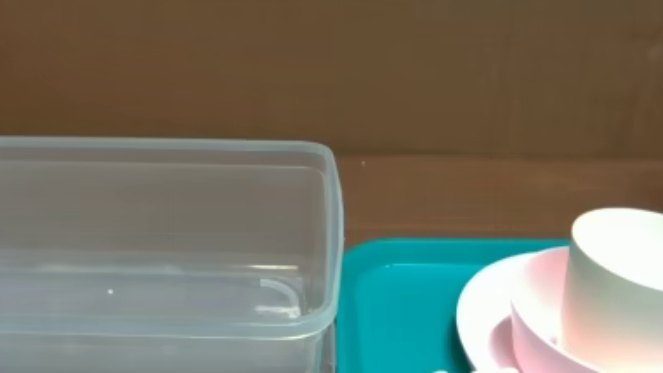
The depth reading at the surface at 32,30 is 22.1 inches.
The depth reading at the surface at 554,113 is 23.6 inches.
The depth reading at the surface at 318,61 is 22.6 inches.
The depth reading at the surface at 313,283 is 15.3 inches.
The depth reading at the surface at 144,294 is 15.0 inches.
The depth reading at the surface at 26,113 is 23.6 inches.
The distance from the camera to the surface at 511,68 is 22.8 inches.
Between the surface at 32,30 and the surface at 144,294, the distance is 13.4 inches.
